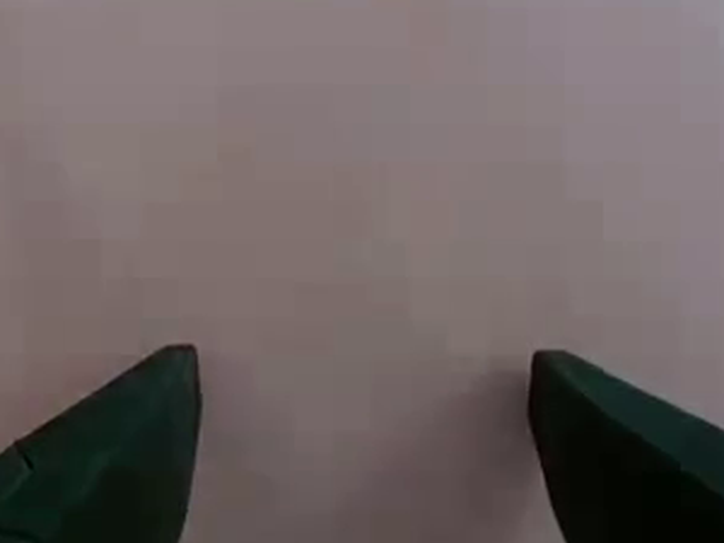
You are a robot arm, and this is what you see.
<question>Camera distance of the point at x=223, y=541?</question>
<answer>approx. 10.7 centimetres</answer>
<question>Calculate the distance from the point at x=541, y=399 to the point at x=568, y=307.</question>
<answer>approx. 1.8 centimetres</answer>
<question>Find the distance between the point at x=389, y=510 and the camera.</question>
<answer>approx. 11.0 centimetres</answer>
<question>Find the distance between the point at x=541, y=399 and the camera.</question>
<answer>approx. 10.4 centimetres</answer>
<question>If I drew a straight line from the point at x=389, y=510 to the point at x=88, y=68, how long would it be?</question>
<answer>approx. 7.7 centimetres</answer>
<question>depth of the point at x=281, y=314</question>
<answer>approx. 11.1 centimetres</answer>
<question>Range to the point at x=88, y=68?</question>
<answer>approx. 11.3 centimetres</answer>
